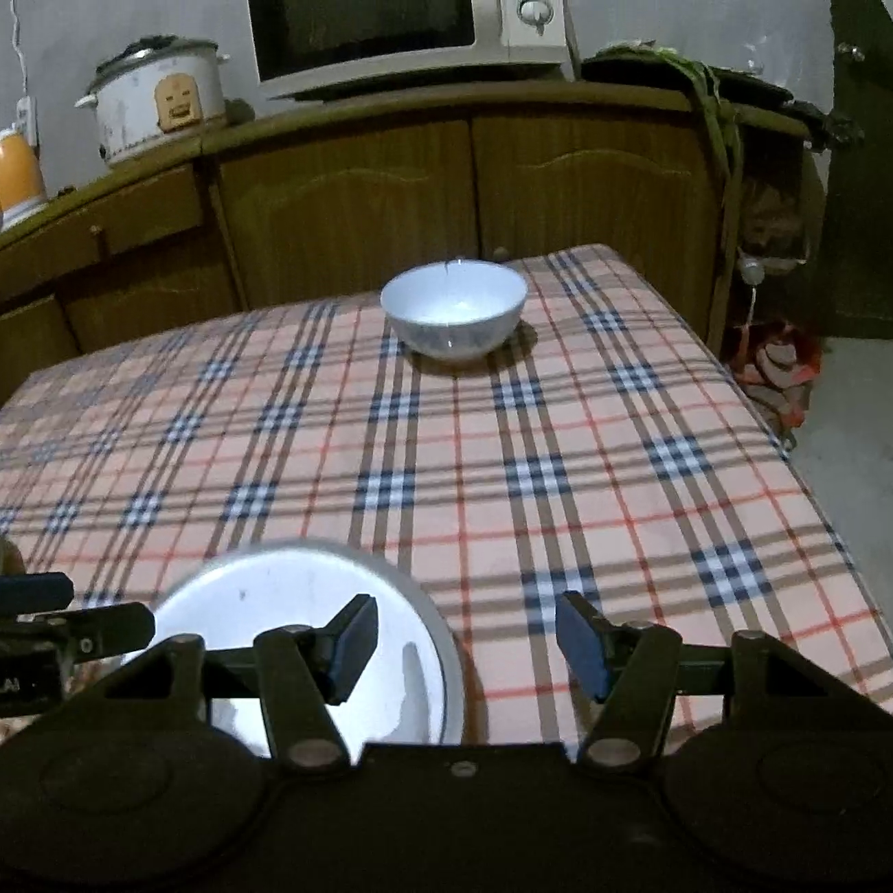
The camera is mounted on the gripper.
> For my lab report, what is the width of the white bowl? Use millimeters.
Just about 111 mm.
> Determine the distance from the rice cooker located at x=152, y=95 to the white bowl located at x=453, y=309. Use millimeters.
They're about 754 mm apart.
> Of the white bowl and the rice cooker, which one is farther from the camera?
The rice cooker, I'd say.
